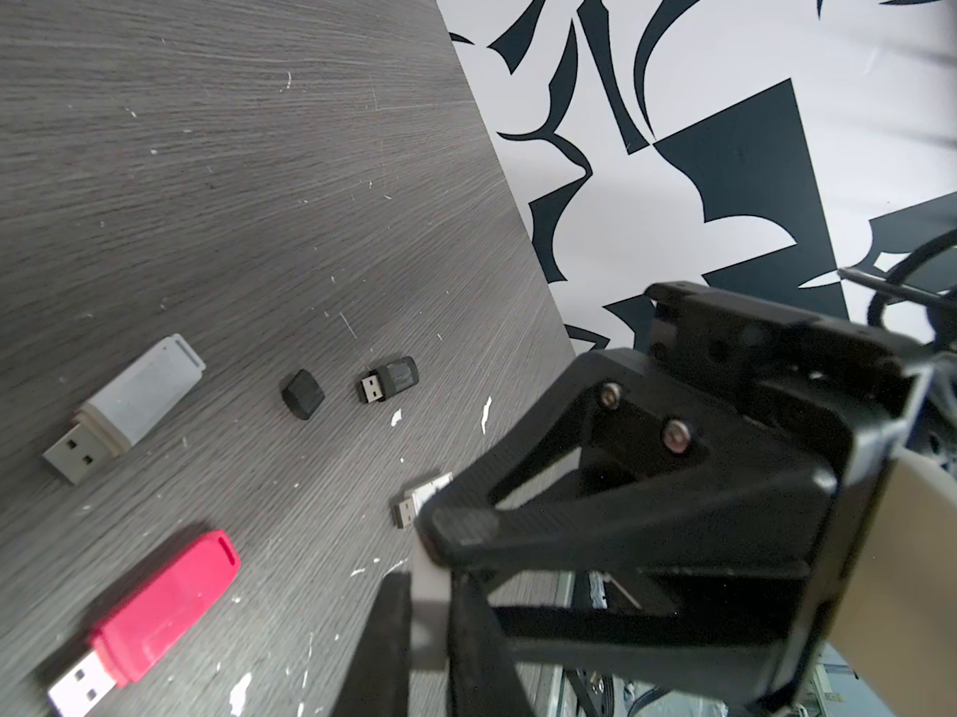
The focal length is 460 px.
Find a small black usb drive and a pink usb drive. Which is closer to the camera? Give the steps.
Small black usb drive: pixel (393, 378), depth: about 26.4 cm
Pink usb drive: pixel (151, 620), depth: about 13.3 cm
Compare the depths: 13.3 < 26.4
Answer: pink usb drive
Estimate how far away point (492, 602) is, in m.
0.30
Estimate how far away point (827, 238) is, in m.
0.52
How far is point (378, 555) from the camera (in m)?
0.23
